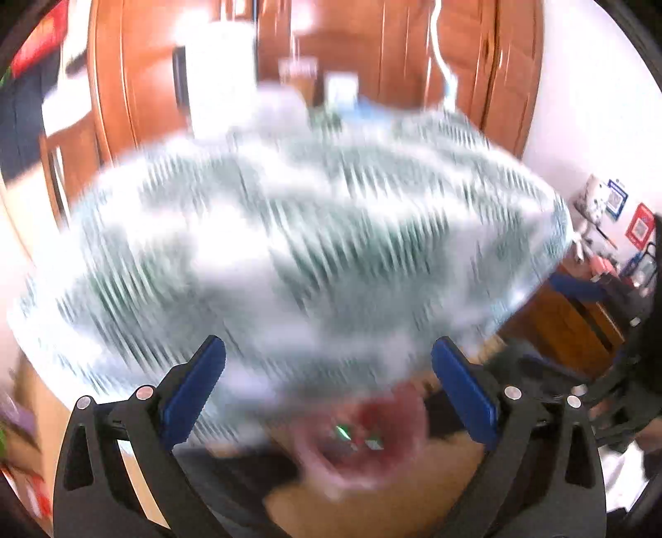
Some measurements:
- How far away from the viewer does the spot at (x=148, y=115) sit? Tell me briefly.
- About 38.4 cm.
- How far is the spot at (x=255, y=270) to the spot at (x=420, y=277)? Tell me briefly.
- Straight line: 15.1 cm.
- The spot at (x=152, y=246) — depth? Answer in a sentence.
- I'd say 18.6 cm.
